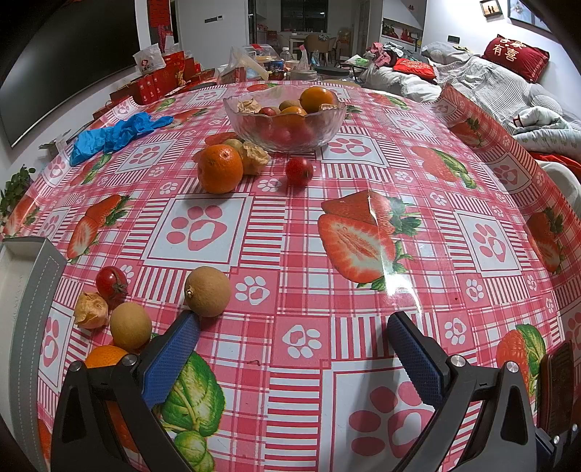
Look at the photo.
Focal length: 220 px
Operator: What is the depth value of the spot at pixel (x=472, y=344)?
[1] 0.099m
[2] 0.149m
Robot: [1]
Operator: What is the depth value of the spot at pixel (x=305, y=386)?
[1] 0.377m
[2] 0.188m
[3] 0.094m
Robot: [3]
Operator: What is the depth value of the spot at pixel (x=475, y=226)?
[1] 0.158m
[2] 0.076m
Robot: [1]
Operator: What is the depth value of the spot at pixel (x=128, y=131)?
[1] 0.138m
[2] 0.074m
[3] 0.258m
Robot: [3]
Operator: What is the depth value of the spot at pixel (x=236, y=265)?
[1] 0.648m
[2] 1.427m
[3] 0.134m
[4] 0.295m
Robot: [3]
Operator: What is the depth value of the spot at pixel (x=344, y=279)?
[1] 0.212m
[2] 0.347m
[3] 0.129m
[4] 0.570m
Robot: [3]
